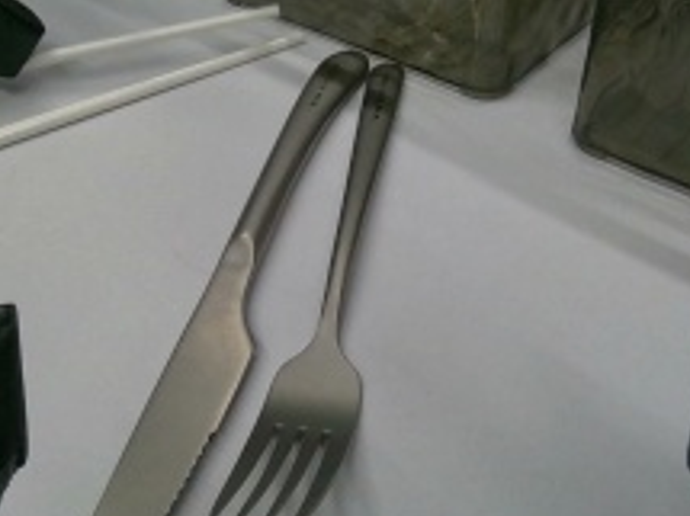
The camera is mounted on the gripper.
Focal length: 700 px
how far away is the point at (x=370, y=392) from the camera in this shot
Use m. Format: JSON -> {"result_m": 0.174}
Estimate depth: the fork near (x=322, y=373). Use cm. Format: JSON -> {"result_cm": 17.7}
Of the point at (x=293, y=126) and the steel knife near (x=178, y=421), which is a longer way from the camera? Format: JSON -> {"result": "point at (x=293, y=126)"}
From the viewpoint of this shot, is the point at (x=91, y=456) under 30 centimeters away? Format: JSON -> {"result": true}
